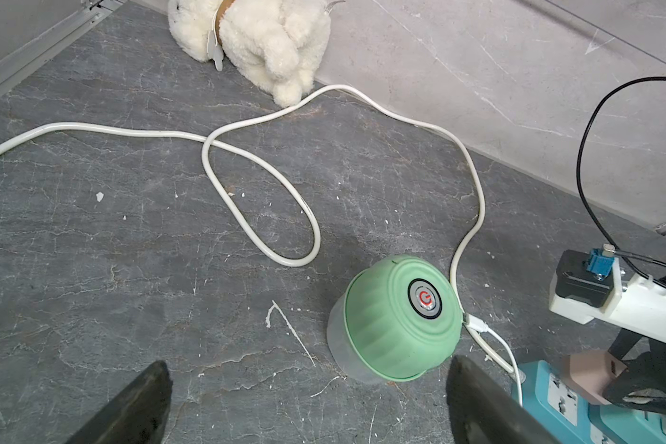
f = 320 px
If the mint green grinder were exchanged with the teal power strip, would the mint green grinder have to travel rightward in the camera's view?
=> yes
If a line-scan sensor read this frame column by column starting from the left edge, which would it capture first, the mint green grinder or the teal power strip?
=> the mint green grinder
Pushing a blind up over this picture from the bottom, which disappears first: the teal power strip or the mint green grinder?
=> the teal power strip
